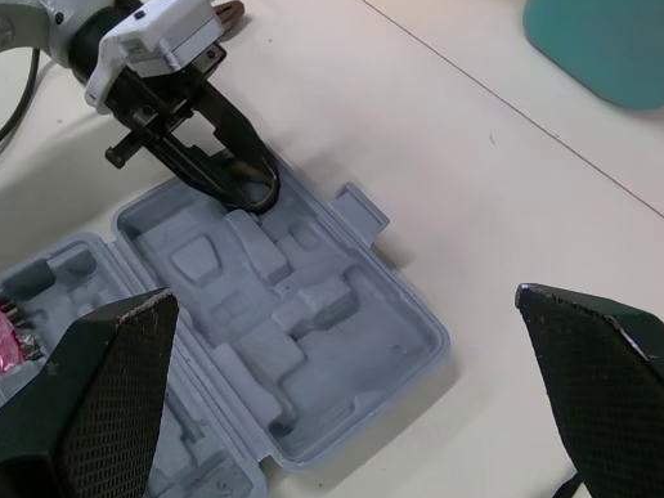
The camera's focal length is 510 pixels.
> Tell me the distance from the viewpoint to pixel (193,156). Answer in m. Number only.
0.31
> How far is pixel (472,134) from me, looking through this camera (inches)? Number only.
16
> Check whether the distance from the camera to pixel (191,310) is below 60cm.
yes
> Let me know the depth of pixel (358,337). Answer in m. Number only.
0.30
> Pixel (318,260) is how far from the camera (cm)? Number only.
32
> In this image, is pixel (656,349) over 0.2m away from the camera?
no
